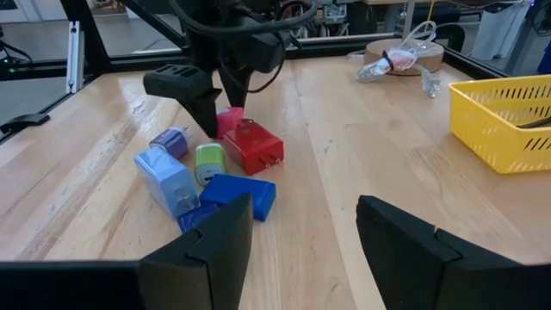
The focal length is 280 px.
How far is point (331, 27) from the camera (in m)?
2.074
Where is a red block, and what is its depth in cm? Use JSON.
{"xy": [253, 146], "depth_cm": 29.0}
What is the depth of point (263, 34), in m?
0.267
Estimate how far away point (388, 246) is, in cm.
8.0
